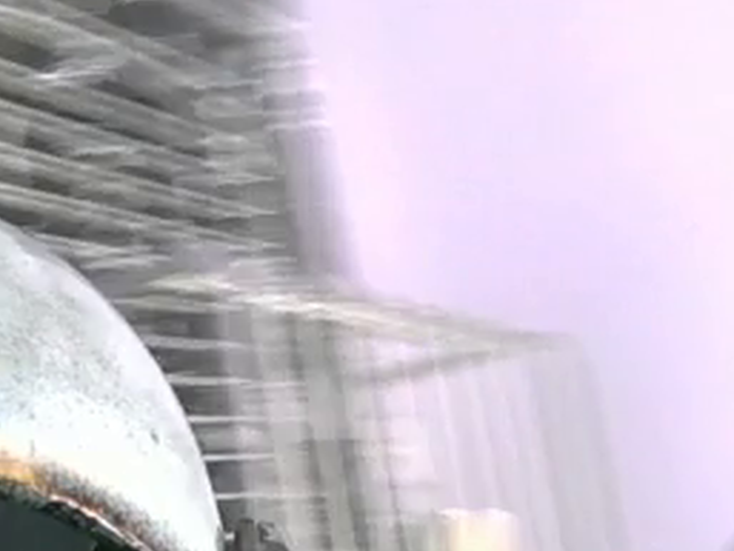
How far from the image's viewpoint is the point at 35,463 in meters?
0.105

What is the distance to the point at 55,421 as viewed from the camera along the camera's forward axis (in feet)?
0.358

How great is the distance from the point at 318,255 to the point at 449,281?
112 mm

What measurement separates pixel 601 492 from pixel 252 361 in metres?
0.281

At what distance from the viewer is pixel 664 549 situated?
32.57 inches

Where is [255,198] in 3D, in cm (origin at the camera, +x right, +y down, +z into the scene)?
(-8.9, -5.9, 88.1)

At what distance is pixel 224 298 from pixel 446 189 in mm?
220

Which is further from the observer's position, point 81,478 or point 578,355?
point 578,355

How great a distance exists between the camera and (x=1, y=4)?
2.256 ft

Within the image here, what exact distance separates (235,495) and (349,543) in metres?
0.139

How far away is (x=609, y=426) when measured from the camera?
0.851 metres

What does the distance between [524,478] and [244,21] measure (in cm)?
43.5

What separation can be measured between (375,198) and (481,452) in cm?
22.8

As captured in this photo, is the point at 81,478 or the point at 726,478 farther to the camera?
the point at 726,478

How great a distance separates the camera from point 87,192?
70.7cm

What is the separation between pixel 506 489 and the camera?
0.886m

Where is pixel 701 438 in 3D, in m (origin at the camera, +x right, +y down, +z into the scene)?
(0.236, 0.118, 0.820)

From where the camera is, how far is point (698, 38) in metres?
0.835

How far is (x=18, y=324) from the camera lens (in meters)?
0.116

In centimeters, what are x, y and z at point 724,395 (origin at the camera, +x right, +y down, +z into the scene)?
(24.8, 8.6, 81.4)
